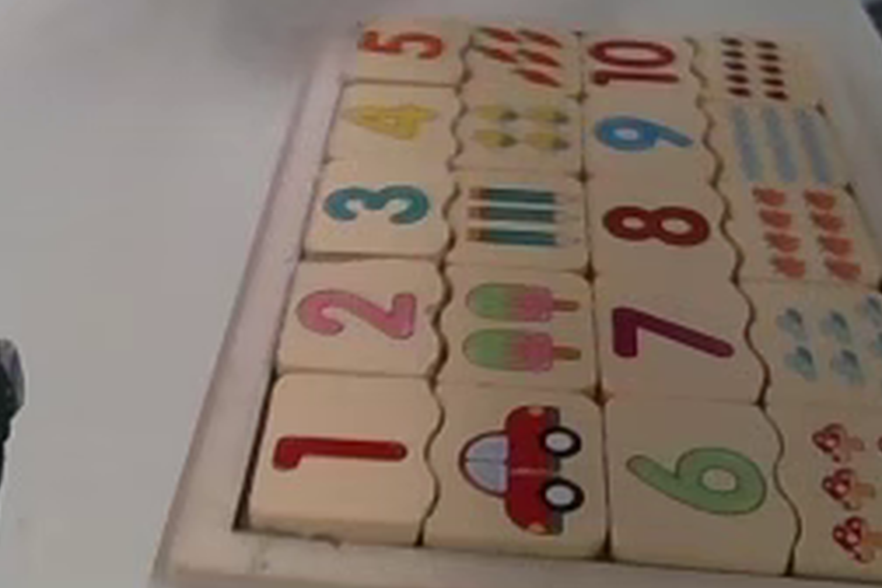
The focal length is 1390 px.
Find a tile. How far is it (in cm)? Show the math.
Pixel: (516, 456)
Edges: (433, 465), (604, 478)
Size in the image = sqrt((604 - 433)^2 + (478 - 465)^2) = 171 px
Physical size ≈ 2.7 cm
Depth = focal length * physical size / size in the image = 1390 * 2.7 / 171 = 21.9 cm
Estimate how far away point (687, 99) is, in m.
0.326
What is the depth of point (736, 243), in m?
0.277
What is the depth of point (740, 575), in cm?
20.5
